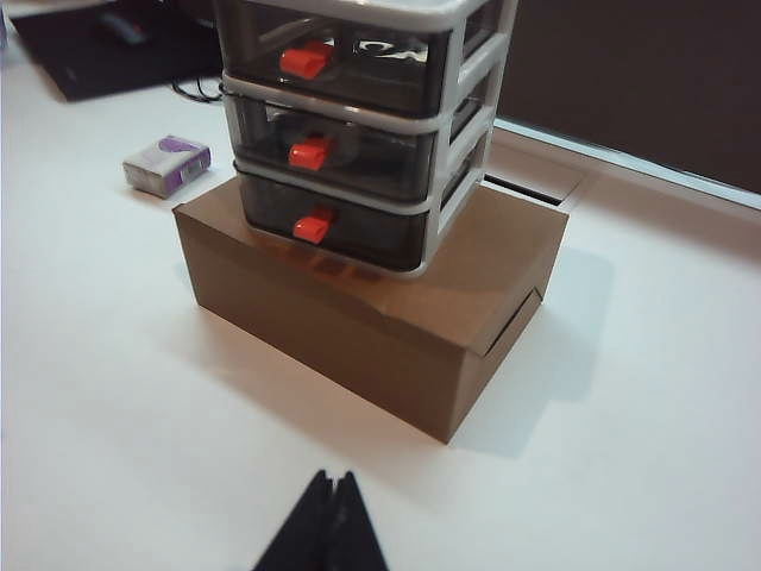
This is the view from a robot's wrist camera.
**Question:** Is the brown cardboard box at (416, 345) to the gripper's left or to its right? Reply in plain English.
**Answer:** Looks like right.

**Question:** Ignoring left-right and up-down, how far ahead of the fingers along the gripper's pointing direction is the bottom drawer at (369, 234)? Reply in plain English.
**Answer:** About 23.1cm.

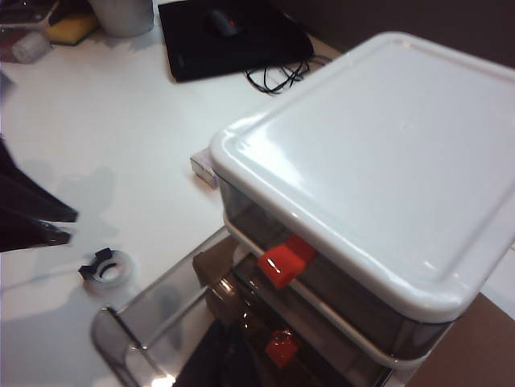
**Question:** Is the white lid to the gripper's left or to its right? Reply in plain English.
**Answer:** Looks like right.

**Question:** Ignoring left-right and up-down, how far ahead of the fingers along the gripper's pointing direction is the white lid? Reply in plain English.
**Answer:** About 9.0cm.

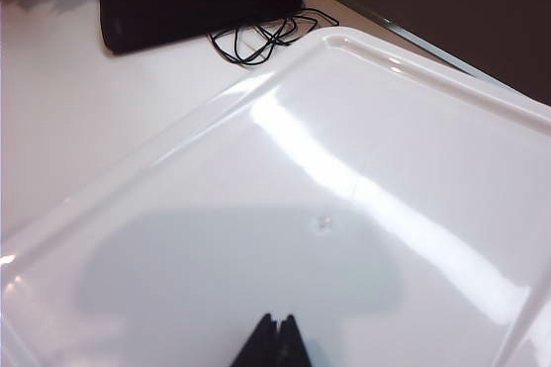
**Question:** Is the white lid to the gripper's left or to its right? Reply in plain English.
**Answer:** Looks like left.

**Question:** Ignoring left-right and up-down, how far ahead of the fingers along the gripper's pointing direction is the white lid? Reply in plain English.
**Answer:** About 1.8cm.

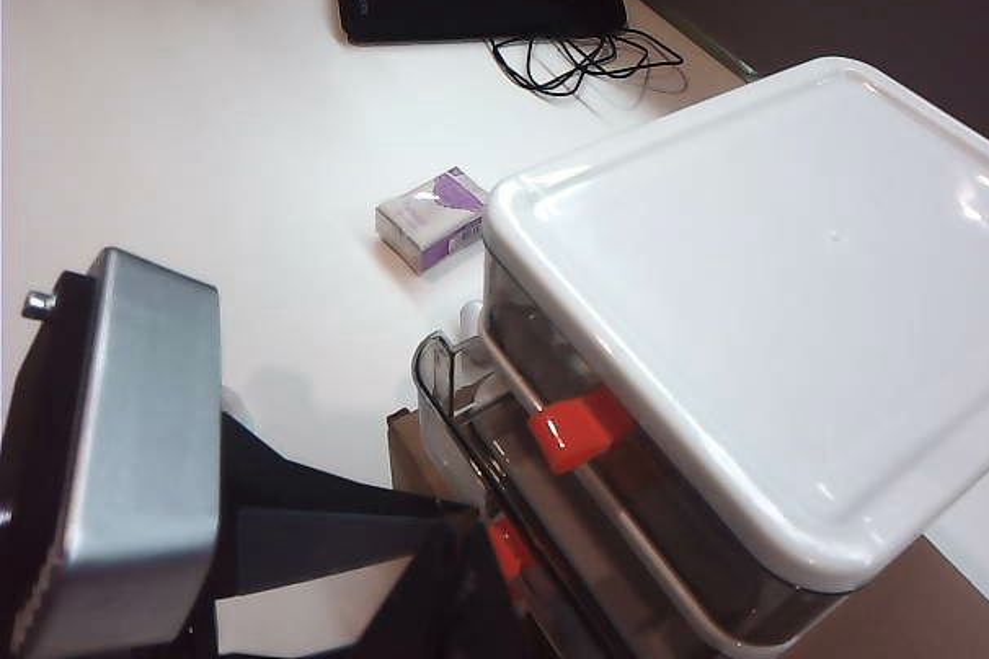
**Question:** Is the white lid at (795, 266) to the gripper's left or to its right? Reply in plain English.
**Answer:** Looks like right.

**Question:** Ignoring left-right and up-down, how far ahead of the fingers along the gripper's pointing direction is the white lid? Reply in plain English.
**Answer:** About 11.0cm.

